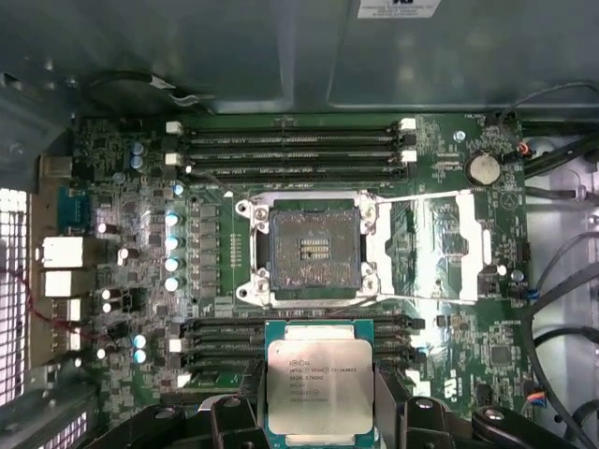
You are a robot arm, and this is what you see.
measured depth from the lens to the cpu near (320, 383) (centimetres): 15
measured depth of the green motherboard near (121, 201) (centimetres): 25
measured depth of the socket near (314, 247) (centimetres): 24
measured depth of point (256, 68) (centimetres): 19
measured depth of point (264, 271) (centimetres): 24
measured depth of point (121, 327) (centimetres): 24
